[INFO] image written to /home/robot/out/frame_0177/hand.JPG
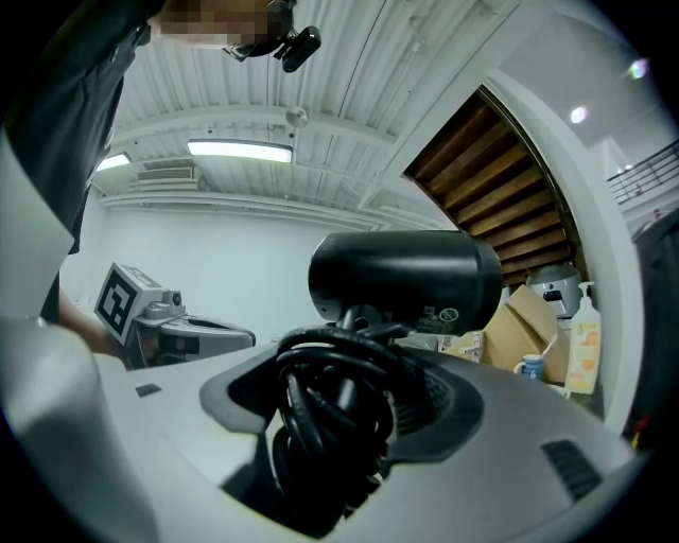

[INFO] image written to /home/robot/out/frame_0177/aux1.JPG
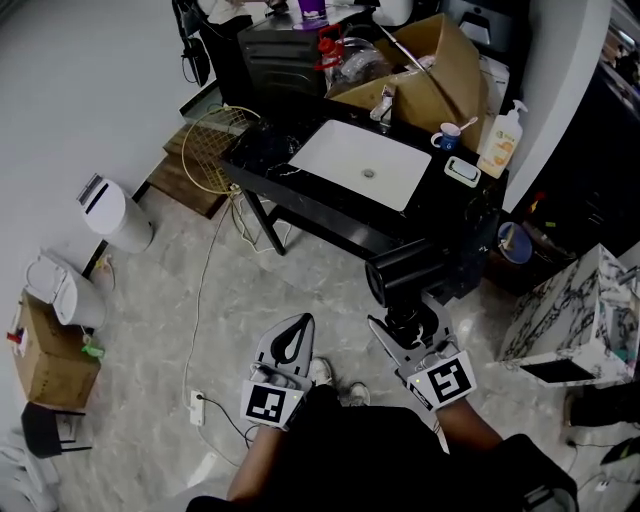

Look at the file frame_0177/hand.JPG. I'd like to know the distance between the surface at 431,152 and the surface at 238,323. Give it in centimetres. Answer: 353 cm
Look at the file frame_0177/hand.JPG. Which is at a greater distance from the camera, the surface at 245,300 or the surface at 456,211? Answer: the surface at 245,300
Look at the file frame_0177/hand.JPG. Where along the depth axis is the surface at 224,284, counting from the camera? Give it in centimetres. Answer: 228 cm
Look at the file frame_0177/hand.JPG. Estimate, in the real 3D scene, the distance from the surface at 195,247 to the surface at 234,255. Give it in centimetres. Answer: 77 cm
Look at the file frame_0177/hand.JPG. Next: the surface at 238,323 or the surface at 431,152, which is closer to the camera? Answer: the surface at 431,152
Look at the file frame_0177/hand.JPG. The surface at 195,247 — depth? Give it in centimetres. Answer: 220 cm
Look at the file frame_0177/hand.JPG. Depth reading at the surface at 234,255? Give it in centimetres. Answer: 239 cm
